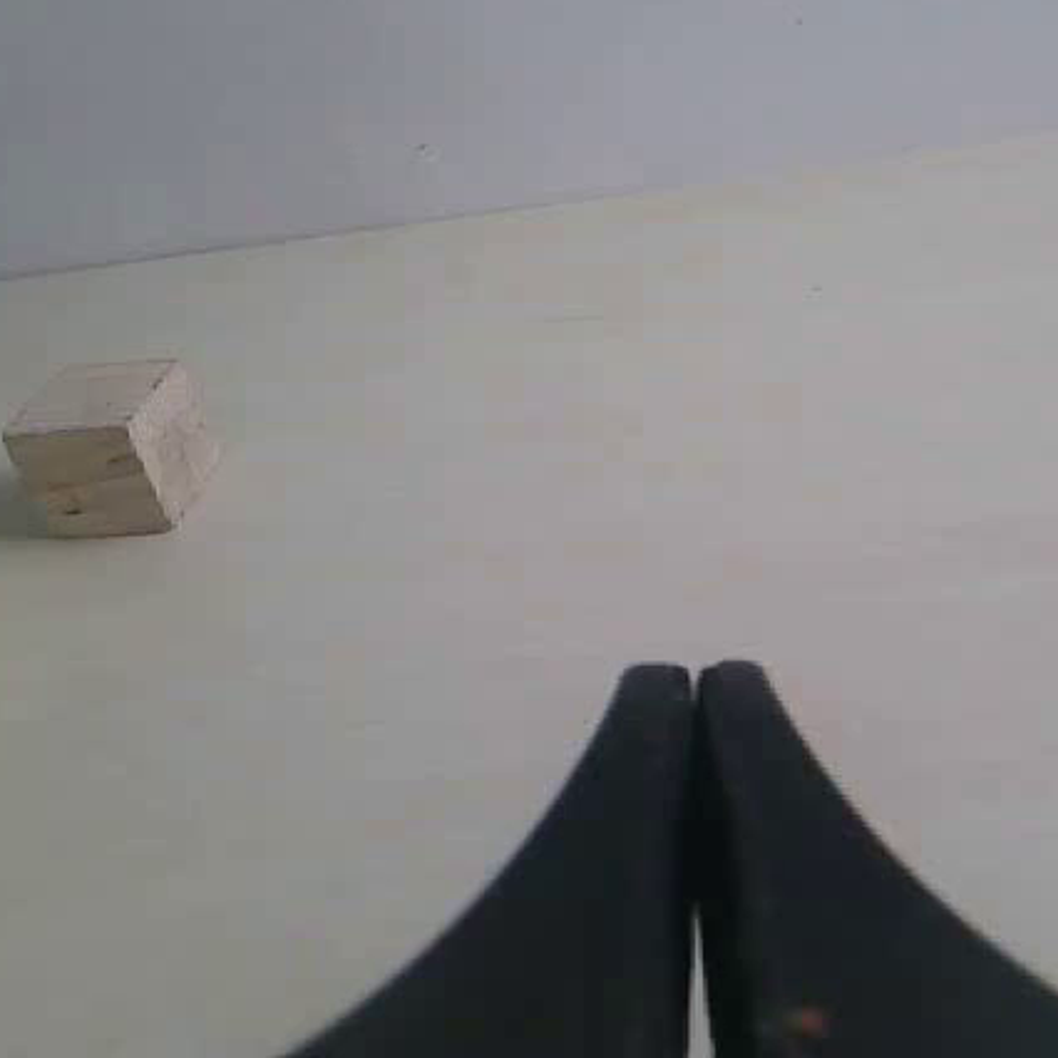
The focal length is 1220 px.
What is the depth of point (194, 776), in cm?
36.3
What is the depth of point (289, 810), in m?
0.348
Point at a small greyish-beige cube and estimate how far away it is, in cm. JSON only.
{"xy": [113, 448], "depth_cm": 44.5}
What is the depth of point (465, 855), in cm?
32.7
